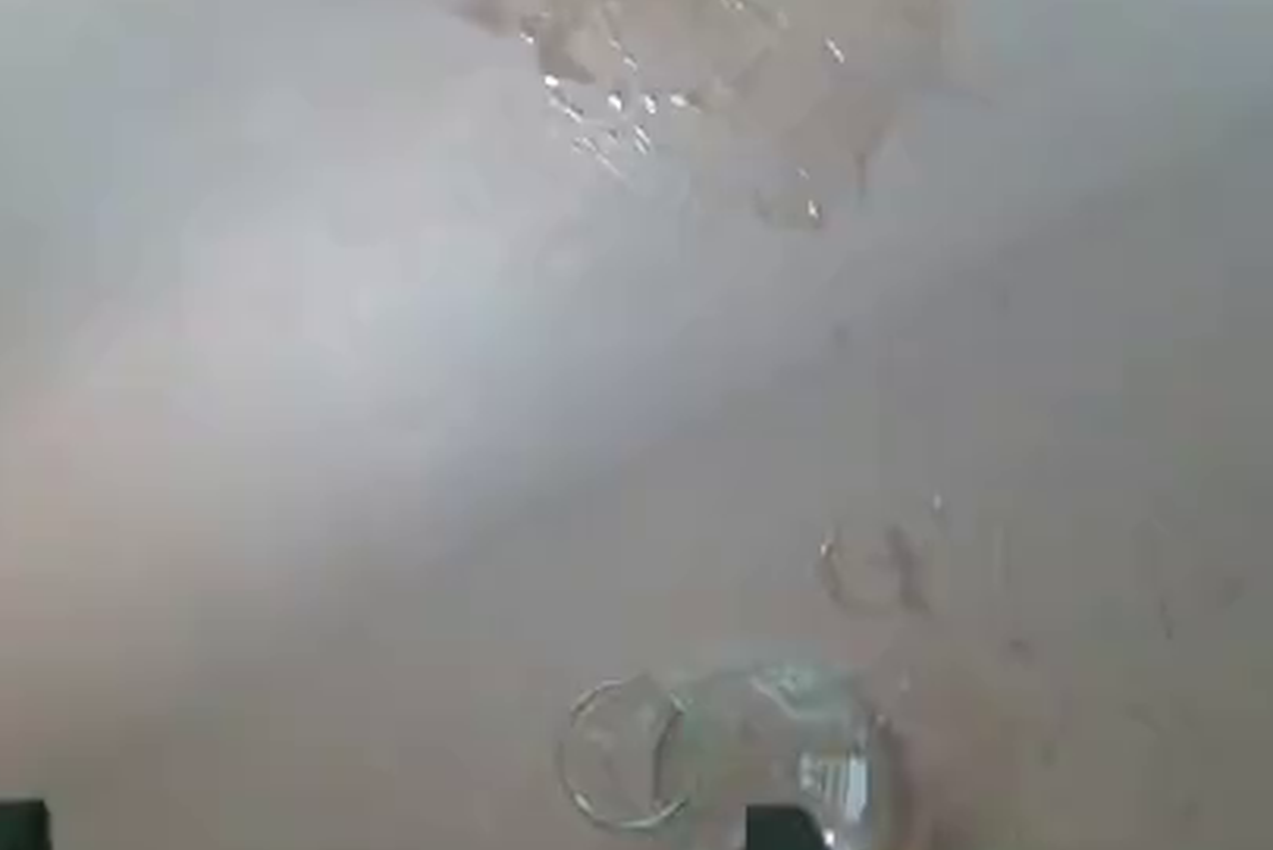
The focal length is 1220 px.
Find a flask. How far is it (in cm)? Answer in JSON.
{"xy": [750, 766], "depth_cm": 41.3}
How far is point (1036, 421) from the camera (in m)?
0.41
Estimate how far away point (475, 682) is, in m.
0.47
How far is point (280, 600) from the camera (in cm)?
51.7
